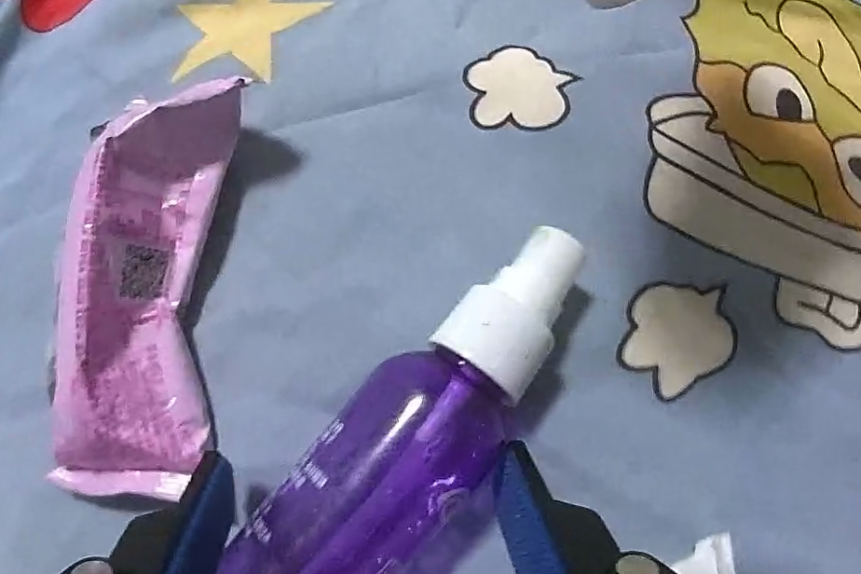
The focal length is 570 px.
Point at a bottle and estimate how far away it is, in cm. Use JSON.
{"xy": [353, 520], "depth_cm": 10.1}
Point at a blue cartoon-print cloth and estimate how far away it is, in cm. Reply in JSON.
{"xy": [787, 197], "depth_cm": 12.7}
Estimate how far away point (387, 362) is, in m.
0.118
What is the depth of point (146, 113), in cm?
12.8
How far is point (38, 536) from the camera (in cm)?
13.4
